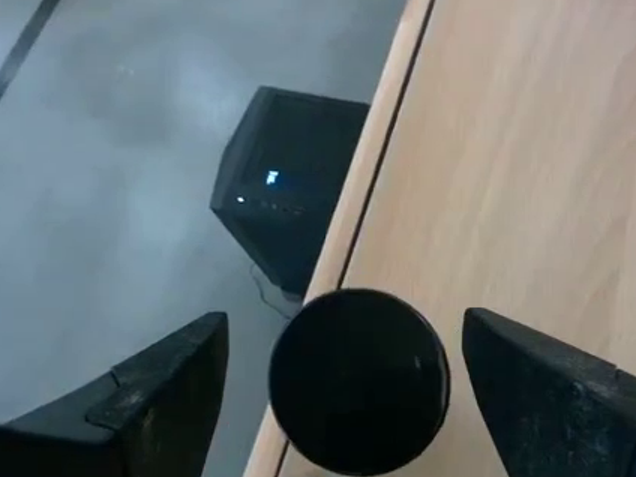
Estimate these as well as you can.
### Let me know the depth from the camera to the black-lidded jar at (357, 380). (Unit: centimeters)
approximately 11.5 cm

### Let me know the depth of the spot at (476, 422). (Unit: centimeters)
approximately 20.9 cm

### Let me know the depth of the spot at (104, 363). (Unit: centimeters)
approximately 124.5 cm

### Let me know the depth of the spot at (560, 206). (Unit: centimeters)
approximately 23.7 cm

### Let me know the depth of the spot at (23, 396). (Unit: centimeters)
approximately 124.3 cm

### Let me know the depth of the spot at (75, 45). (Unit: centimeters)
approximately 166.8 cm

